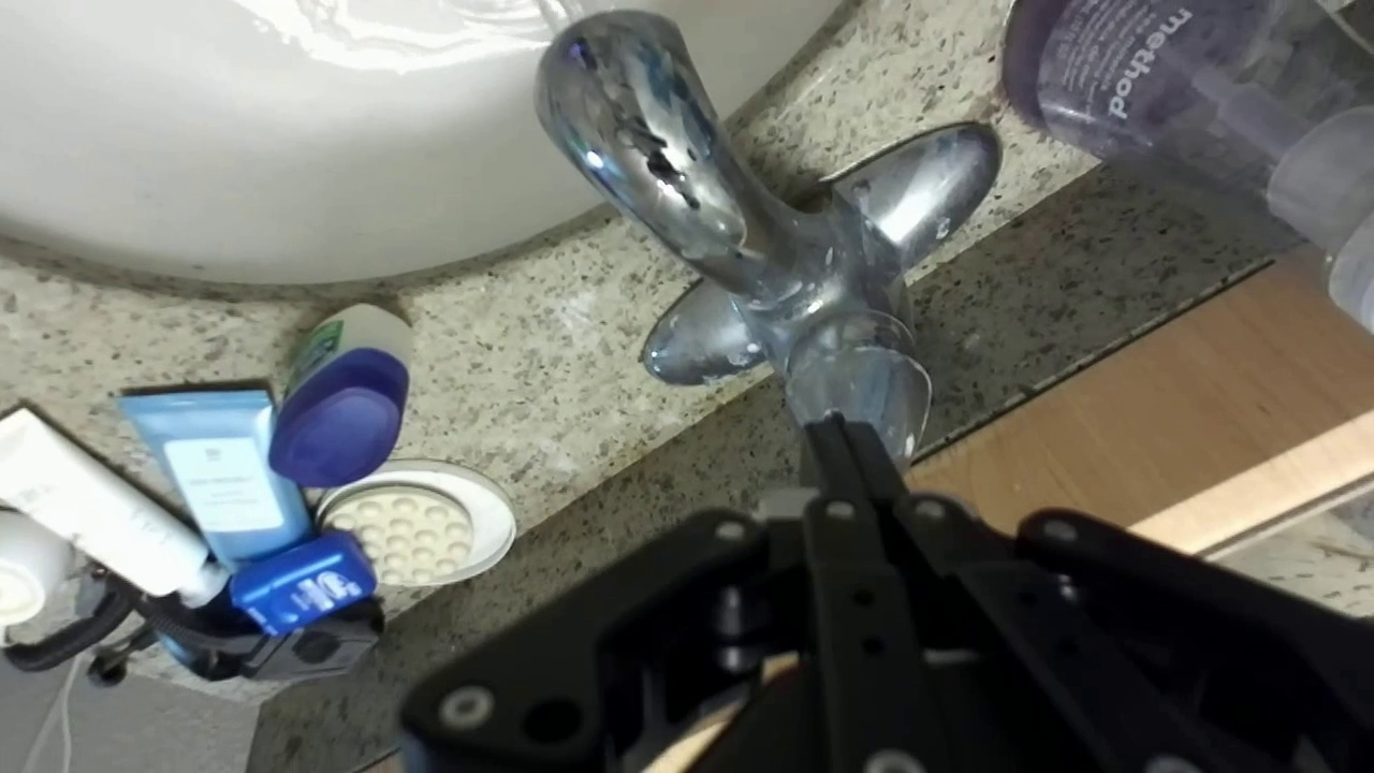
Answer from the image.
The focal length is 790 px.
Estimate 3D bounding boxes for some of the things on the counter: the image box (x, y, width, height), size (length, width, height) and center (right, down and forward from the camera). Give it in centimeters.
chrome faucet: [536, 11, 464, 374]; [16.0, 14.3, 7.7]; [4.2, -5.8, 25.1] cm

